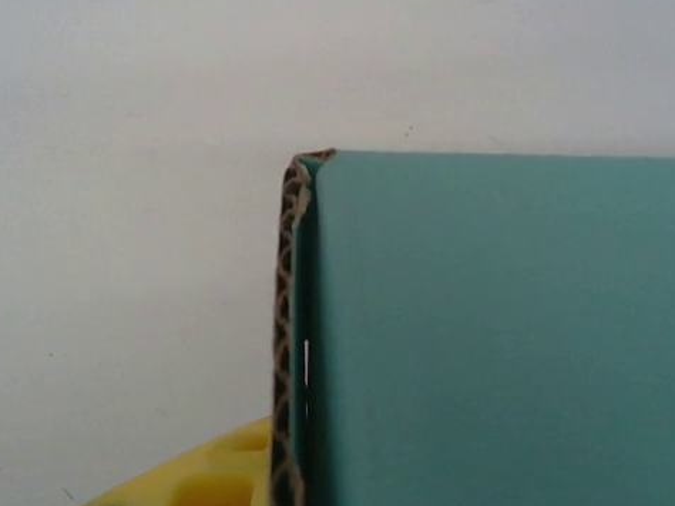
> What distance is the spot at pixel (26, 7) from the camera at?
0.254 m
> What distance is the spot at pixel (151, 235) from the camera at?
0.201 m
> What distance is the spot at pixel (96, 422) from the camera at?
0.169 m
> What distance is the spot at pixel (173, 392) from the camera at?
0.175 m
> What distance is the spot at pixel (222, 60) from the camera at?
0.246 m
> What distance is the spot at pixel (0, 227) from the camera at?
0.198 m
